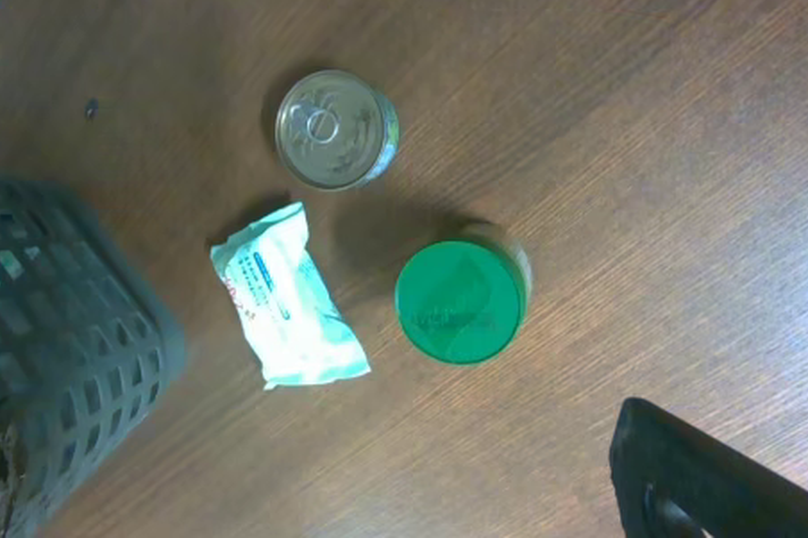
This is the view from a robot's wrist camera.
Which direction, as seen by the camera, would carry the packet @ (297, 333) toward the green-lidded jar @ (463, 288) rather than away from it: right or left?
right
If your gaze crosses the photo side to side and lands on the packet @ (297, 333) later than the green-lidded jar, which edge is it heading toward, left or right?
left
